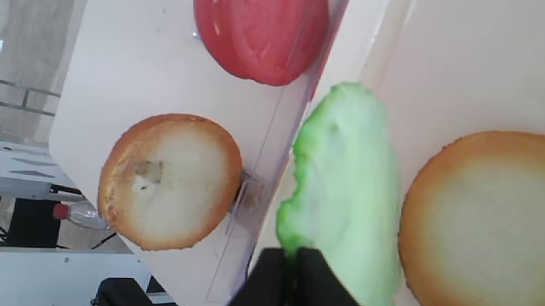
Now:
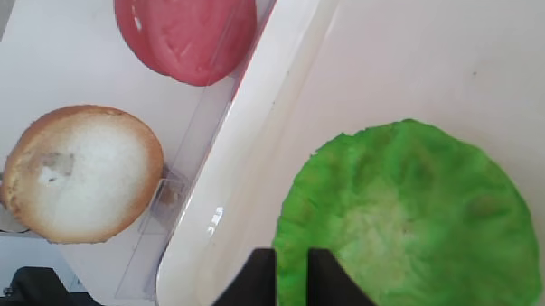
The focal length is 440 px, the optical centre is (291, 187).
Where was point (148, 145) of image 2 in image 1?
[228, 150]
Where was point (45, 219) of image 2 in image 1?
[139, 227]
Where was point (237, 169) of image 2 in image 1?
hidden
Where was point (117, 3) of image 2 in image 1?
[197, 10]
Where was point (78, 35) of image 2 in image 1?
[145, 53]
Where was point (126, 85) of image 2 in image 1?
[197, 95]
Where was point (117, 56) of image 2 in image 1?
[185, 69]
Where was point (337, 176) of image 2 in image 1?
moved
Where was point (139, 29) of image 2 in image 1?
[218, 34]
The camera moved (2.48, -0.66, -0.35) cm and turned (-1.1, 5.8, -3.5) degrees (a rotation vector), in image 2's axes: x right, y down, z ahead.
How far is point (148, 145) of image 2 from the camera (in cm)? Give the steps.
Match in image 1: (228, 150)
Lens distortion: small
Without the rotation = (228, 150) rotated by (1.1, -5.8, 3.5) degrees = (184, 135)
Parallax in x = 184 - 148 = 36 px
Pixels from centre = 184 - 291 = -107 px
Depth = (focal length × move right - pixels from centre × move ahead) / parallax = (440 × 2.48 - (-107) × (-0.35)) / 36 = (1091.2 - 37.45) / 36 = 1053.75 / 36 = 29.3 cm
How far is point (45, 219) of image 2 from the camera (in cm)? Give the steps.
Match in image 1: (139, 227)
Lens distortion: small
Without the rotation = (139, 227) rotated by (1.1, -5.8, 3.5) degrees = (85, 209)
Parallax in x = 85 - 45 = 40 px
Pixels from centre = 85 - 291 = -206 px
Depth = (focal length × move right - pixels from centre × move ahead) / parallax = (440 × 2.48 - (-206) × (-0.35)) / 40 = (1091.2 - 72.1) / 40 = 1019.1 / 40 = 25.5 cm
